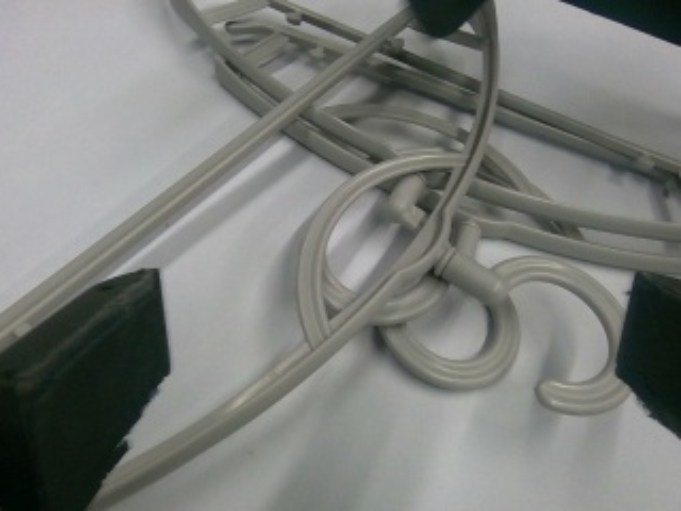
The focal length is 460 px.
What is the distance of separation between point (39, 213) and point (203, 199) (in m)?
0.070

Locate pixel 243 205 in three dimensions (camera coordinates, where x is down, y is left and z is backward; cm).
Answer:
(-2.4, 4.6, -22.4)

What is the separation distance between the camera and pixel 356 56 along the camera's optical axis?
0.935 feet

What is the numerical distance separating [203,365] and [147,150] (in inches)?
4.77

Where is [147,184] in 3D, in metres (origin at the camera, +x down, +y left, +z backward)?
(-0.034, 0.092, -0.223)

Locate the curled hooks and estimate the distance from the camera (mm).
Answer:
(454, 320), 202 mm

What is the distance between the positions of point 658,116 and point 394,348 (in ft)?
0.923

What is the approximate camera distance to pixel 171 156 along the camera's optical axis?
23.5 cm

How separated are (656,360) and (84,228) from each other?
0.211 metres

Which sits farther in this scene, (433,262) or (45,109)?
(45,109)

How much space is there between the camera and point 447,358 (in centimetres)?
19.1

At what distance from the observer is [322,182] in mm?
239

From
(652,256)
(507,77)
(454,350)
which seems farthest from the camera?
(507,77)

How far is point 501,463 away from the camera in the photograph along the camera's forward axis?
169 mm

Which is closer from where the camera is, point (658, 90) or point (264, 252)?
point (264, 252)

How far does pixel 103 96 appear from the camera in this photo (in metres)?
0.254

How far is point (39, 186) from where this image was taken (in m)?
0.214

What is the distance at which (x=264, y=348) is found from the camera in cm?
18.3
